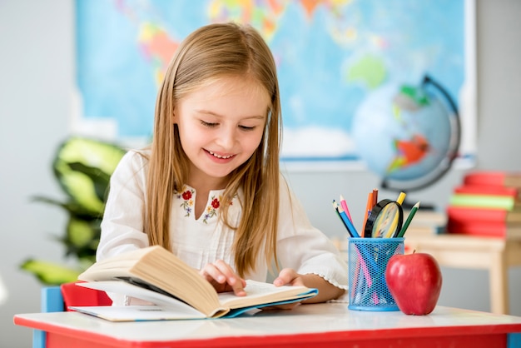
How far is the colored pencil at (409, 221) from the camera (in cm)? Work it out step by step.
Edge pixels: (418, 201), (399, 237)
Physical span parallel to the image plane ≈ 5.6 cm
Span in the image = √((418 − 399)² + (237 − 201)²) = 41 px
Focal length ≈ 1220 px
Distance = focal length × physical span ÷ span in the image = 1220 × 5.6 ÷ 41 = 166.6 cm
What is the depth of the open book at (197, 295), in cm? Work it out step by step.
Edge pixels: (80, 286), (306, 287)
Physical span parallel to the image plane ≈ 28.0 cm
Span in the image = √((306 − 80)² + (287 − 286)²) = 226 px
Distance = focal length × physical span ÷ span in the image = 1220 × 28.0 ÷ 226 = 151.2 cm
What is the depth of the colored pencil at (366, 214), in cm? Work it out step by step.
Edge pixels: (371, 191), (363, 237)
Physical span parallel to the image plane ≈ 6.5 cm
Span in the image = √((371 − 363)² + (237 − 191)²) = 47 px
Distance = focal length × physical span ÷ span in the image = 1220 × 6.5 ÷ 47 = 168.7 cm
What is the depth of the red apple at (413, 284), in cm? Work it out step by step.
Edge pixels: (413, 253), (413, 315)
Physical span parallel to the image plane ≈ 8.1 cm
Span in the image = 315 − 253 = 62 px
Distance = focal length × physical span ÷ span in the image = 1220 × 8.1 ÷ 62 = 159.4 cm
